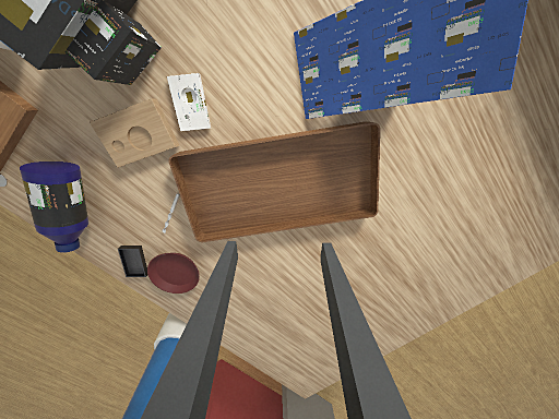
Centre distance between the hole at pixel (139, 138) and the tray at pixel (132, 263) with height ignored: 23 cm
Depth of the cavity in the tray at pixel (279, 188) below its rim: 3 cm
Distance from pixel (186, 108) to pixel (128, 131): 9 cm
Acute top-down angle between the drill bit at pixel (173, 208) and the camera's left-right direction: 62 degrees
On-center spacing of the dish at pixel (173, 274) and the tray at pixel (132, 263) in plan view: 8 cm
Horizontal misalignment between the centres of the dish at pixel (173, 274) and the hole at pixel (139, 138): 24 cm
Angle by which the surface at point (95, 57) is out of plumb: 90 degrees
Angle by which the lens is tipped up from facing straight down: 24 degrees
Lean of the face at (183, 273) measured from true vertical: 90 degrees
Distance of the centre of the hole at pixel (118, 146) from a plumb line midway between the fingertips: 23 cm
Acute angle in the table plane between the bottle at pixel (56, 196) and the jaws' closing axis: 80 degrees
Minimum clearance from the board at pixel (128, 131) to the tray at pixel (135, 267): 15 cm
